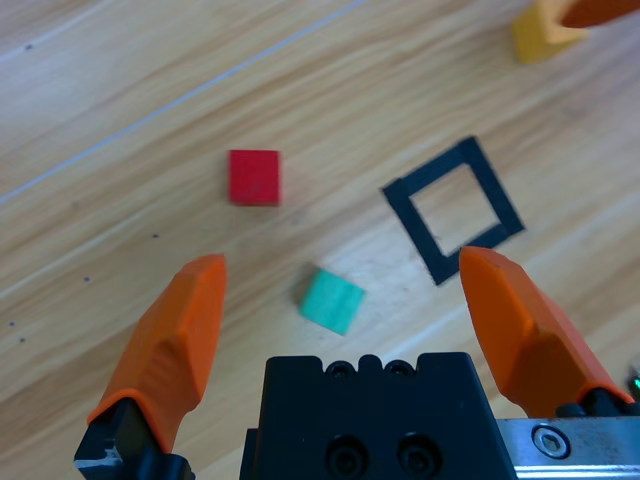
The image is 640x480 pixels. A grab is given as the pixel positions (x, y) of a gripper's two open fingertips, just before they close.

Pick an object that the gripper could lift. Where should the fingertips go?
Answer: [[220, 180], [292, 182]]

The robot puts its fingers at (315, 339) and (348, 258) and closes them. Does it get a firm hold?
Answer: Yes

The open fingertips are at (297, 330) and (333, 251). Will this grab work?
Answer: Yes

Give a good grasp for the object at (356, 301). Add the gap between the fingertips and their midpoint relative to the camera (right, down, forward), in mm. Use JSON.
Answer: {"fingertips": [[295, 280], [360, 312]], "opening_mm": 62, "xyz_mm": [8, 46, 337]}

